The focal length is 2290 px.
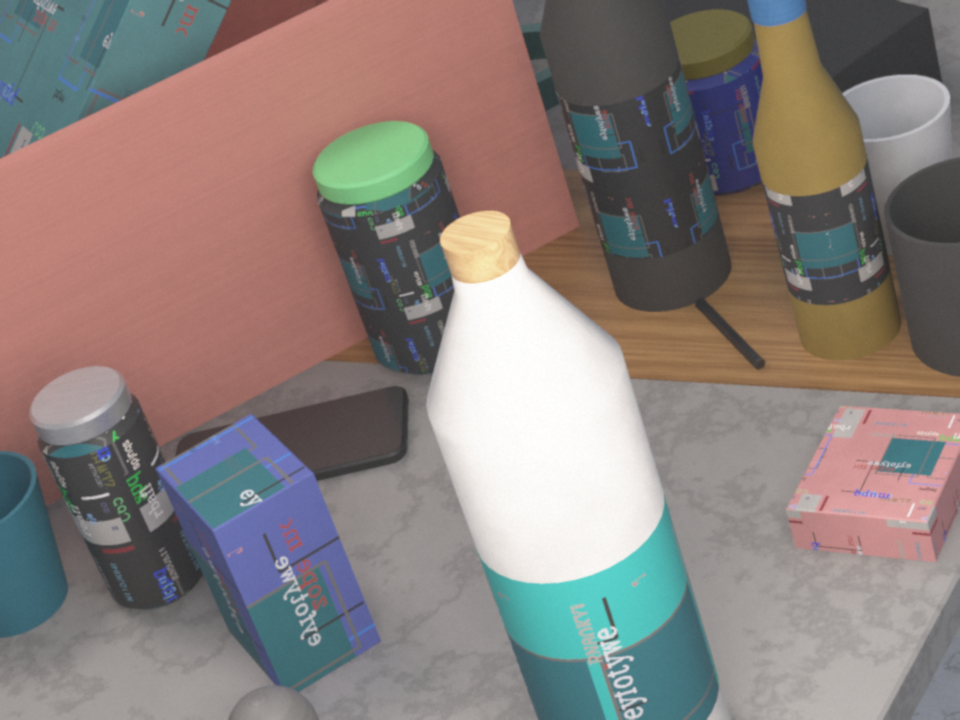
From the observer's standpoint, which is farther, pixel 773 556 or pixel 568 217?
pixel 568 217

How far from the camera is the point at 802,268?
1298mm

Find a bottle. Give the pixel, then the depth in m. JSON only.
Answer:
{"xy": [820, 193], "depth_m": 1.262}

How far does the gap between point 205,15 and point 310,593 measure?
413 millimetres

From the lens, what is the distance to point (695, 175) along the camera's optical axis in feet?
4.529

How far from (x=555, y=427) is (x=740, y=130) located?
1.869ft

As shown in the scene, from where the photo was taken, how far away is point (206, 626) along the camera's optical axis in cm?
129.2

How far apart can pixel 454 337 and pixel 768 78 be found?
362mm

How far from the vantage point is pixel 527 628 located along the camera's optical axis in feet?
3.356

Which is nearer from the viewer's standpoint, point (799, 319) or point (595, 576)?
point (595, 576)

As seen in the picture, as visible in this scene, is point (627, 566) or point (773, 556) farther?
point (773, 556)

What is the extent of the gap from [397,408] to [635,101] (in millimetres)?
238

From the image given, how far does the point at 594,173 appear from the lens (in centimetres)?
137.4

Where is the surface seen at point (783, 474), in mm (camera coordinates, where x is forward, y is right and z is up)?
(1261, 167, -63)

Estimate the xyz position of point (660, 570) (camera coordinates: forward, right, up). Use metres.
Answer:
(1.015, 0.080, -0.093)

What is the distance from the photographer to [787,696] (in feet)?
3.681

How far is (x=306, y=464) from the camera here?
4.524 feet

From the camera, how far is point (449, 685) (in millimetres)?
1196
